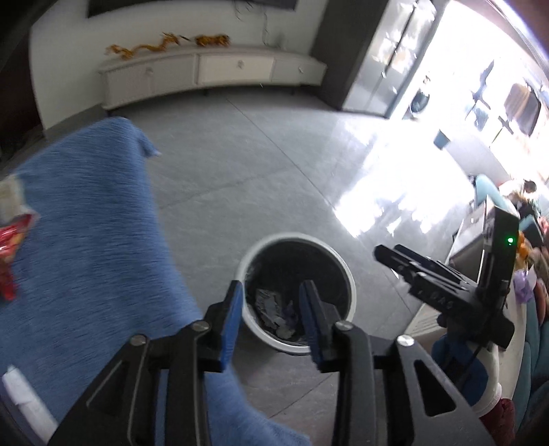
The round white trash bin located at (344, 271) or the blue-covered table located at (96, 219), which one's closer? blue-covered table
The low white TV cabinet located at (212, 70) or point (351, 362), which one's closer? point (351, 362)
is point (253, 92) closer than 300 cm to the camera yep
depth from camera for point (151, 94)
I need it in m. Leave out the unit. 0.967
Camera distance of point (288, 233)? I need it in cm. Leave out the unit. 45.3
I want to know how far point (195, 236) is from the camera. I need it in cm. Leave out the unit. 68.6
